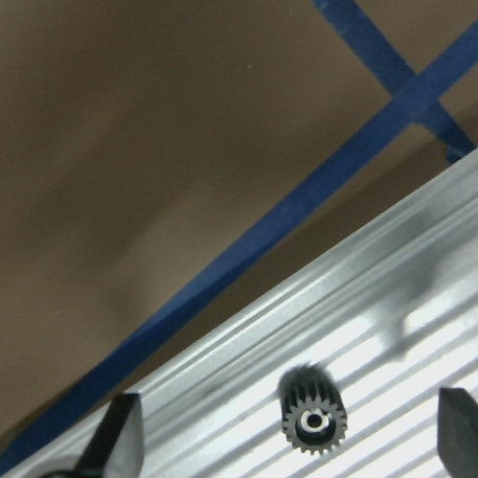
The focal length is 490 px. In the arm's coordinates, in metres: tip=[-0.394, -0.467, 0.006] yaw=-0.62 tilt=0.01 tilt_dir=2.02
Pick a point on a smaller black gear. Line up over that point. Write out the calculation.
Smaller black gear: pixel (313, 409)
Where the gripper would land: (285, 390)
Offset right in the picture ≈ 0.009 m
Offset up in the picture ≈ -0.006 m
Picture right, in the arm's axes = (cos(yaw), sin(yaw)) = (cos(-0.62), sin(-0.62)) = (0.814, -0.581)
Picture up, in the arm's axes = (-sin(yaw), cos(yaw)) = (0.581, 0.814)
Move = offset right * picture right + offset up * picture up = 0.009 * (0.814, -0.581) + (-0.006) * (0.581, 0.814) = (0.004, -0.010) m
New position = tip + move = (-0.394, -0.467) + (0.004, -0.010) = (-0.390, -0.477) m
Distance to move = sqrt(0.004^2 + (-0.010)^2) = 0.011 m
Lined up before the move (within 0.02 m)? 0.011 < 0.02, so yes
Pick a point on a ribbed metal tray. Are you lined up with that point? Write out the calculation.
Ribbed metal tray: pixel (456, 290)
Where the gripper would land: (285, 390)
Offset right in the picture ≈ 0.058 m
Offset up in the picture ≈ 0.034 m
Picture right, in the arm's axes = (cos(yaw), sin(yaw)) = (cos(-0.62), sin(-0.62)) = (0.814, -0.581)
Picture up, in the arm's axes = (-sin(yaw), cos(yaw)) = (0.581, 0.814)
Move = offset right * picture right + offset up * picture up = 0.058 * (0.814, -0.581) + 0.034 * (0.581, 0.814) = (0.067, -0.006) m
New position = tip + move = (-0.394, -0.467) + (0.067, -0.006) = (-0.327, -0.473) m
Distance to move = sqrt(0.067^2 + (-0.006)^2) = 0.067 m
Lined up (within 0.02 m)? 0.067 >= 0.02, so no
